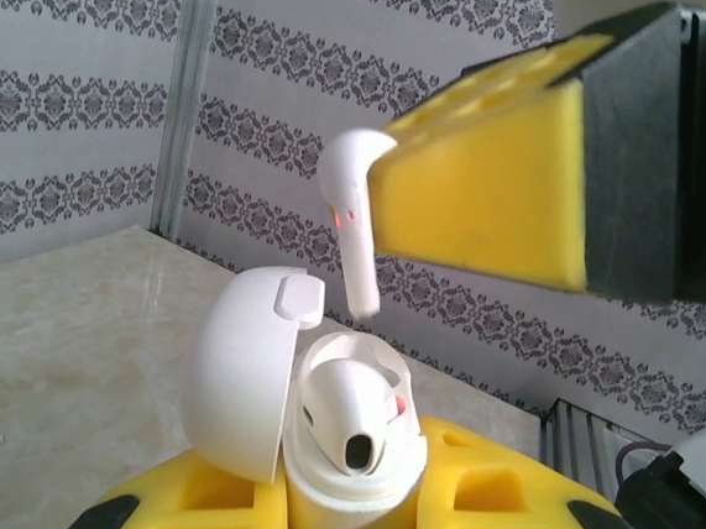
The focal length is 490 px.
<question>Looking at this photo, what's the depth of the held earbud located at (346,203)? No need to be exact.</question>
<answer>Roughly 0.09 m</answer>
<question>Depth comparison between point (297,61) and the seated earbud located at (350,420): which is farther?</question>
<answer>Point (297,61)</answer>
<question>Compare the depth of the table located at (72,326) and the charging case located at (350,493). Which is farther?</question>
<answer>The table</answer>
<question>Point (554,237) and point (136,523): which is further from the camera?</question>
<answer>Point (554,237)</answer>
